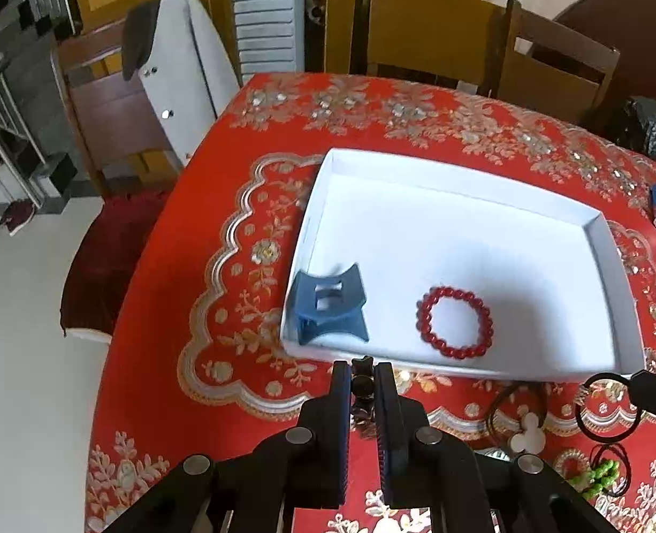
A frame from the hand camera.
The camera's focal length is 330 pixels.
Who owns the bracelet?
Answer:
The photo can't tell.
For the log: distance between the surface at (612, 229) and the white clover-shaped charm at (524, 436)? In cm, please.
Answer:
33.4
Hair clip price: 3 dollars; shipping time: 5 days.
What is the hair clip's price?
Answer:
The hair clip costs 3 dollars.
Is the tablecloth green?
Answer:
No, it's red.
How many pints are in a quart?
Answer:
Two pints.
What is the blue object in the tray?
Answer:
It looks like a blue plastic hair claw clip.
